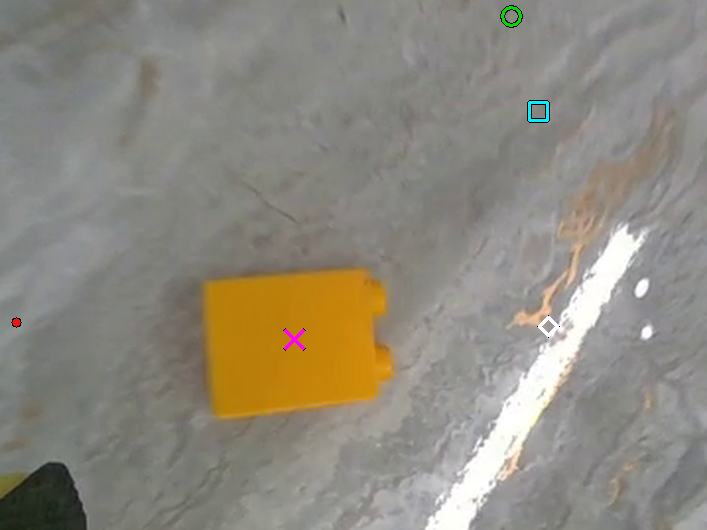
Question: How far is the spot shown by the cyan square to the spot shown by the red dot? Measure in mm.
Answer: About 142 millimeters apart.

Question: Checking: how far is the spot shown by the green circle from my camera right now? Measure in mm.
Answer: Close to 209 millimeters.

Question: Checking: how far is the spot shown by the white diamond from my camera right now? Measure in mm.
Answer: The depth is 208 millimeters.

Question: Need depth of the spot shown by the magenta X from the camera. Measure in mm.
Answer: 182 millimeters.

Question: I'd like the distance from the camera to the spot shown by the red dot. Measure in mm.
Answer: Depth: 187 millimeters.

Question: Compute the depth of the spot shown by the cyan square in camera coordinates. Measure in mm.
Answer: Depth: 210 millimeters.

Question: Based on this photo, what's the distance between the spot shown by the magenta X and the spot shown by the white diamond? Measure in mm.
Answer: ~71 millimeters

